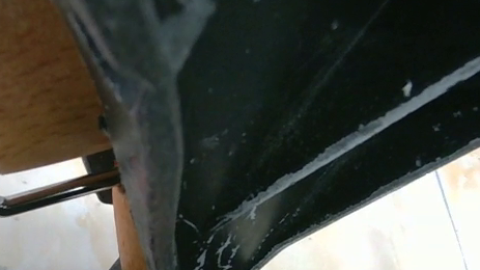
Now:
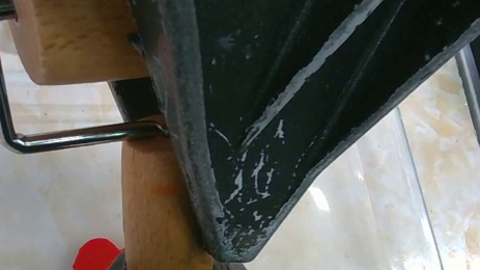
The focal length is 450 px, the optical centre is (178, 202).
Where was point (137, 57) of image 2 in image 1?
moved
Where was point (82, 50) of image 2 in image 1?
moved
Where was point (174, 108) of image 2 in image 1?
moved
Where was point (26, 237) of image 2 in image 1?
[67, 268]
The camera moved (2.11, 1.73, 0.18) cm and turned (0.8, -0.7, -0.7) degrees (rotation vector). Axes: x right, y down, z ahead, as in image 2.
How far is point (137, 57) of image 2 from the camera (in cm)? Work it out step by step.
In image 1: it moved, so can't triangulate
Estimated depth: about 7.4 cm
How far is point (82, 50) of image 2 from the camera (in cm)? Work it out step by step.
In image 1: it moved, so can't triangulate
Estimated depth: about 7.0 cm
